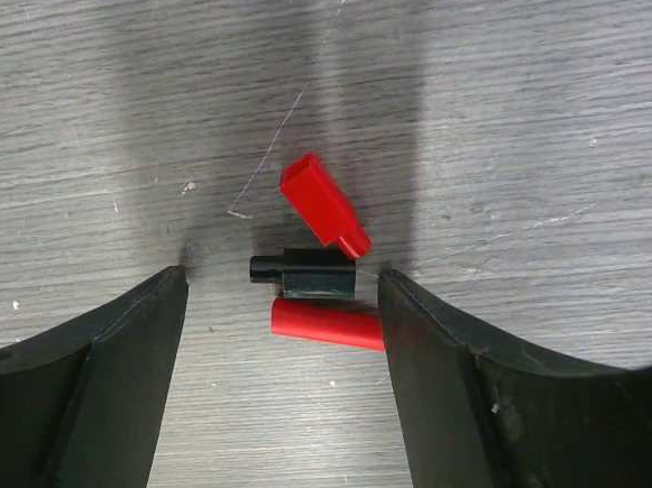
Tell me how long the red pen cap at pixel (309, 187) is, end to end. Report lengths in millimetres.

35 mm

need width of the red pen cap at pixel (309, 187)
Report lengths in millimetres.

13 mm

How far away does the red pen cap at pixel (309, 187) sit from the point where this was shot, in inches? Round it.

5 in

